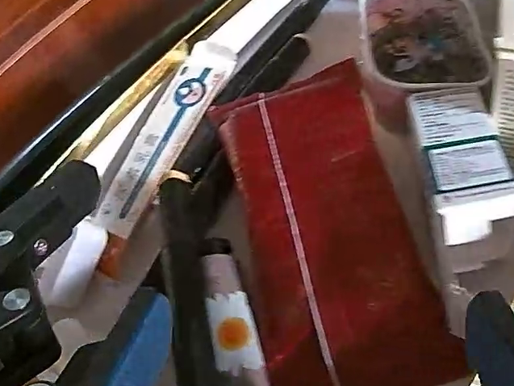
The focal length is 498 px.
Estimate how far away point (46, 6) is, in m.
0.832
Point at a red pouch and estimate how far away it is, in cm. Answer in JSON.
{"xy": [325, 246], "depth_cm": 20.1}
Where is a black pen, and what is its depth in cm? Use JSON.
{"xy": [196, 334], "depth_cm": 18.5}
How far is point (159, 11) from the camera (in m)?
1.057
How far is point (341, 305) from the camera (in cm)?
18.5
